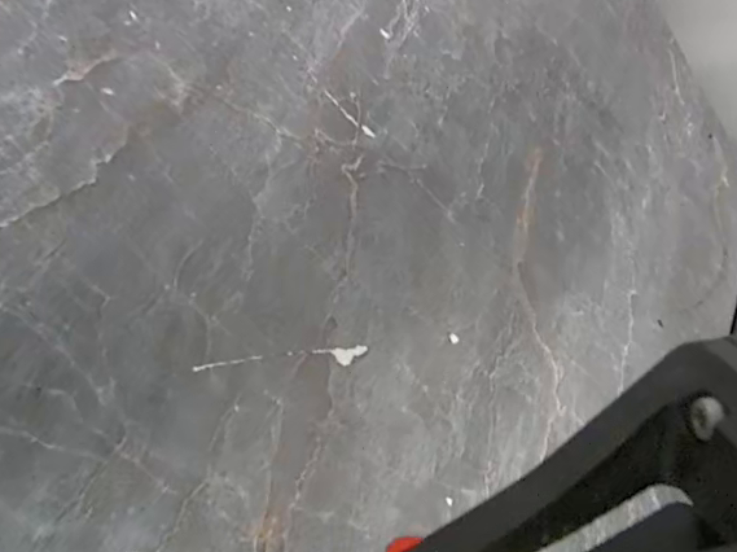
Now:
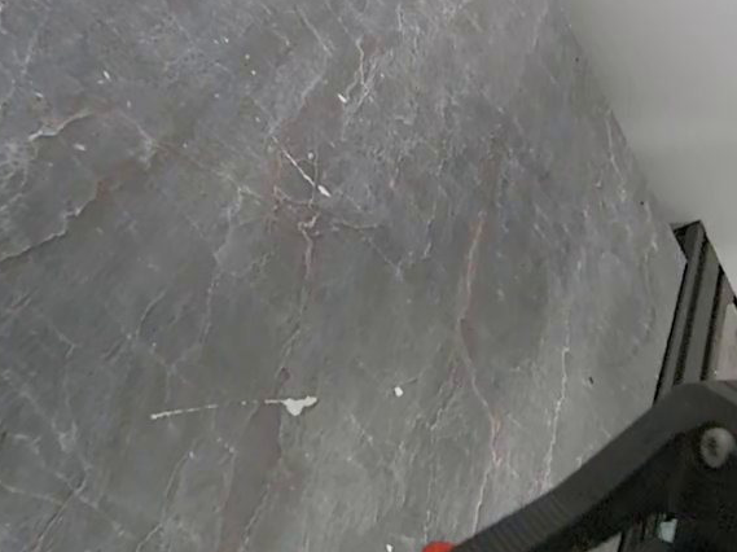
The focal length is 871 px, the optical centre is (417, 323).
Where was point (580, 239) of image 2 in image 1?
[645, 175]
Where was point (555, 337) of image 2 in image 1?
[620, 278]
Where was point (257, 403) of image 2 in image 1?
[304, 354]
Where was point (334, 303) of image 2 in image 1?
[383, 248]
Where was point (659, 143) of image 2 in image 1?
[728, 72]
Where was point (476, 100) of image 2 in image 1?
[528, 32]
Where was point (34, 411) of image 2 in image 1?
[69, 365]
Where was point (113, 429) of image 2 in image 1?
[153, 383]
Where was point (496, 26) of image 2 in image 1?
out of view
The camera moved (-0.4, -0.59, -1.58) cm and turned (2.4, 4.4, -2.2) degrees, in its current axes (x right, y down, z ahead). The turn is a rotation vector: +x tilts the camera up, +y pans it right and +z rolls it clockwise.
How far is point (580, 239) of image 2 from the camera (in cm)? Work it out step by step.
In image 1: (645, 175)
Lens distortion: small, but non-square pixels can throw off triangulation
Depth by eye ≈ 51.7 cm
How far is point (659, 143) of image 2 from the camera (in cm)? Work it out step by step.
In image 1: (728, 72)
Lens distortion: small, but non-square pixels can throw off triangulation
Depth by eye ≈ 68.9 cm
